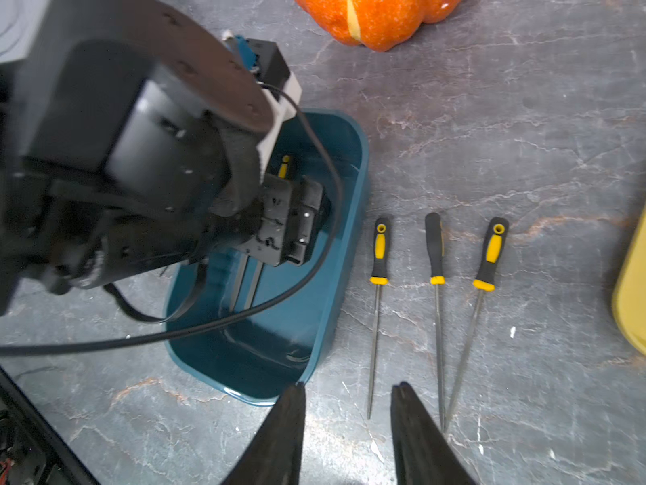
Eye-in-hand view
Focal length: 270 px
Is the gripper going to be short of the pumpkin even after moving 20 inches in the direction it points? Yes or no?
no
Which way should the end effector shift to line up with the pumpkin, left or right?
Looks like right.
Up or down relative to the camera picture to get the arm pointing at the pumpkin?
Up from the camera's view.
